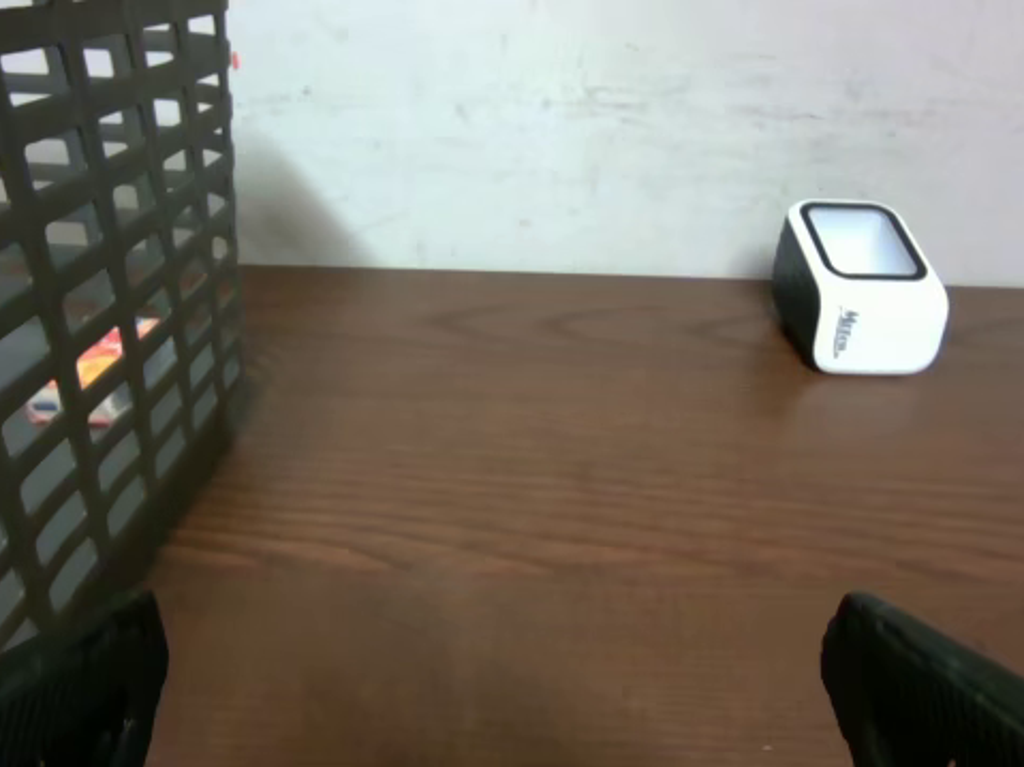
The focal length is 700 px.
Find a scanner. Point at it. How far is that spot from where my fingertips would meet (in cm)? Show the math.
Where the fingertips would meet: pixel (485, 631), depth ≈ 9.5 cm
Scanner: pixel (862, 289), depth ≈ 45.3 cm
Ahead = object depth - fingertip depth = 45.3 - 9.5 = 35.8 cm
Right of the fingertips ≈ 24.4 cm
Down from the fingertips ≈ -9.7 cm
Total distance = √(ahead² + right² + down²) = √(35.8² + 24.4² + (-9.7)²) = 44.4 cm
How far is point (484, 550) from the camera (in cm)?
33.6
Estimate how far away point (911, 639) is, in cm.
7.8
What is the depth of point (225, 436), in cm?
40.8
